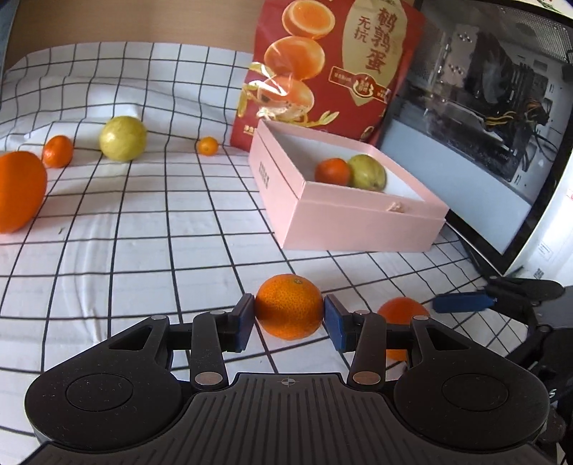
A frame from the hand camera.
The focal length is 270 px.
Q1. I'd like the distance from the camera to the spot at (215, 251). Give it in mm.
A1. Approximately 215 mm

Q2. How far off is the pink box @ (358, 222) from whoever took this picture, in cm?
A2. Approximately 24.4 cm

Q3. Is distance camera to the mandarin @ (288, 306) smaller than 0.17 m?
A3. Yes

